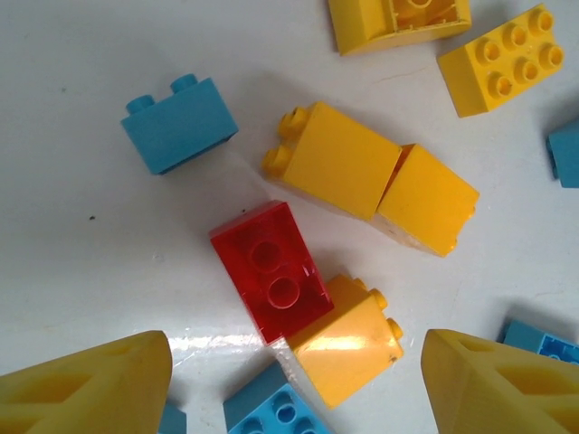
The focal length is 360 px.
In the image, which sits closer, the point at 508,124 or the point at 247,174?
the point at 247,174

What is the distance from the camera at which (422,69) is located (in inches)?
6.65

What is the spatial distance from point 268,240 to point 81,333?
8.4 centimetres

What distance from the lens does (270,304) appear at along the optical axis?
137 millimetres

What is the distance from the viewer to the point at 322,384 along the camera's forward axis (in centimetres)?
13.6

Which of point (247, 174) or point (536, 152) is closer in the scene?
point (247, 174)

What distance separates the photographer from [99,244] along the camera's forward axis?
0.139 metres

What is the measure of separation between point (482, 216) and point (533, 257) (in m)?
0.045

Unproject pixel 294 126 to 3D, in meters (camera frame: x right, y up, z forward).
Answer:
(0.002, 0.033, 0.129)

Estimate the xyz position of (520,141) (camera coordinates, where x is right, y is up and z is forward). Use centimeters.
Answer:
(12.4, 4.0, 18.9)

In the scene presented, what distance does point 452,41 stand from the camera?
17.2cm

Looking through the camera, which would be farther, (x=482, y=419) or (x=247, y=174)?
(x=247, y=174)

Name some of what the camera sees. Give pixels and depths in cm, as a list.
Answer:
- red lego [271, 271]: 13.5 cm

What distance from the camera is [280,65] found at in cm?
15.1

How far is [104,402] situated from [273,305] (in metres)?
0.078

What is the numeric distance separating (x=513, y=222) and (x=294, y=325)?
0.138 metres

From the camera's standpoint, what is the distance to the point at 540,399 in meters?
0.059

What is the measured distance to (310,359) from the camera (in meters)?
0.134
